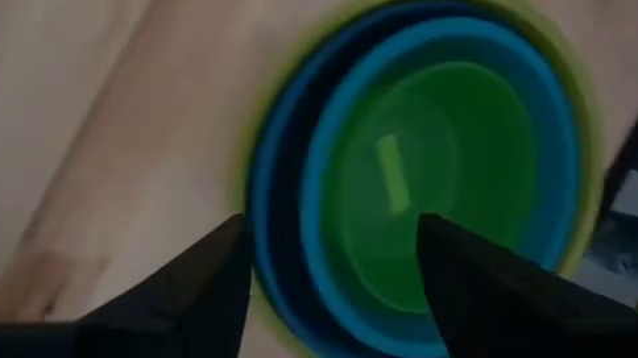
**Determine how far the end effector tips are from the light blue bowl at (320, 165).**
The light blue bowl at (320, 165) is 5.9 cm away.

